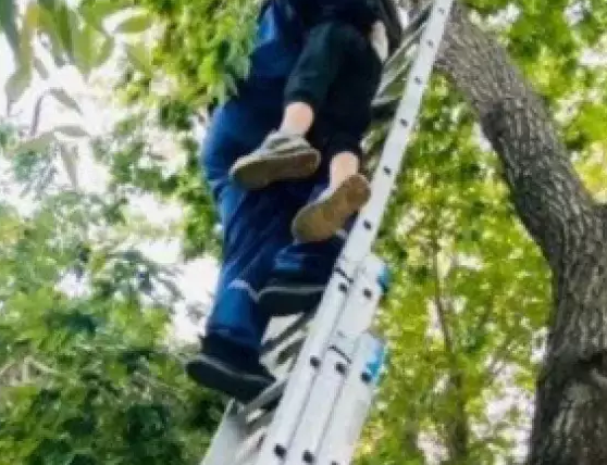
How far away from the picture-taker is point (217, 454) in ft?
9.38

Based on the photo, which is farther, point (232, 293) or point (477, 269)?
point (477, 269)

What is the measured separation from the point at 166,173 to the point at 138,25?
4776mm

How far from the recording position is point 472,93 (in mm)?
5203

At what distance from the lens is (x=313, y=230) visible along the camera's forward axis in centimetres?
304

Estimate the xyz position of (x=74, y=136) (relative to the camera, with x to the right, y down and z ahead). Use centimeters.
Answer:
(-31, -13, 162)

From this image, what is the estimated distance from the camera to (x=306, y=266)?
3072mm

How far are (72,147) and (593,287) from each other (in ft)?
10.1

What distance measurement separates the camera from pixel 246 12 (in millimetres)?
3979

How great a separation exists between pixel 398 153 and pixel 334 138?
20 centimetres

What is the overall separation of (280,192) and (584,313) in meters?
1.49

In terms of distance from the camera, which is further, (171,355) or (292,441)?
(171,355)

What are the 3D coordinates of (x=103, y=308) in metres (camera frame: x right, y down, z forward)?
(-0.73, 0.28, 4.37)

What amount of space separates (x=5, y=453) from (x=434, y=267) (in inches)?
165

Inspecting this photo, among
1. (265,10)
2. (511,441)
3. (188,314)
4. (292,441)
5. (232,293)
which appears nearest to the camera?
(292,441)

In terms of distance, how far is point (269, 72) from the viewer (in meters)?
3.76

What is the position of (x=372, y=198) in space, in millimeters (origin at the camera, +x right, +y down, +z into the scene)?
(173, -87, 3056)

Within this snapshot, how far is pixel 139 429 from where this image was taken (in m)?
4.08

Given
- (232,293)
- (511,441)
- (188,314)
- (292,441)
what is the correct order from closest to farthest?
(292,441) → (232,293) → (188,314) → (511,441)

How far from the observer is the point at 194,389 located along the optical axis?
170 inches

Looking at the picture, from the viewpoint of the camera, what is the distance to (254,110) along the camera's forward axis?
379 centimetres

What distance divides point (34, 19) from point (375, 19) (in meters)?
2.28
